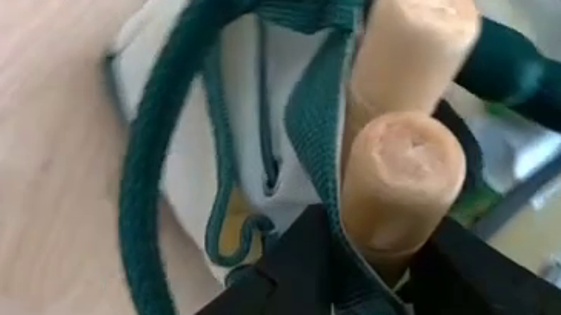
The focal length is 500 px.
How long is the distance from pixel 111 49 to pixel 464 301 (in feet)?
0.657

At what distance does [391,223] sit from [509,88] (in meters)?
0.056

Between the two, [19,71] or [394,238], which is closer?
[394,238]

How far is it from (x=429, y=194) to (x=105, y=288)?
16.7cm

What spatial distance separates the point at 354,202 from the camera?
3.20 inches

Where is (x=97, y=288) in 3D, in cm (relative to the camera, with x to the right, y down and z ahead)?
(-7.2, 5.1, 20.4)

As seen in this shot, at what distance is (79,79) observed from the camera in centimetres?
21.6

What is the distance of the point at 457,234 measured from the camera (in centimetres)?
8.6

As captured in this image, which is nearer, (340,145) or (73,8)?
(340,145)

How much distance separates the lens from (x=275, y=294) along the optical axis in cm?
6.7

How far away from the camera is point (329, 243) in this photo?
0.289 feet

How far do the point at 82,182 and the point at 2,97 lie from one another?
43 millimetres

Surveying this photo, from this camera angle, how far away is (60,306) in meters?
0.194

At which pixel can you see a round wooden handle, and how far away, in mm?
(400, 182), 74 mm

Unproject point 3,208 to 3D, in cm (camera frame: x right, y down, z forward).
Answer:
(-10.0, 1.8, 18.9)

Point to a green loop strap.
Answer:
(142, 160)

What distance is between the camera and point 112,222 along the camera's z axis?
0.700ft

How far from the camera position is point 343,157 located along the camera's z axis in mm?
91

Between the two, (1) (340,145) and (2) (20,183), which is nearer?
(1) (340,145)
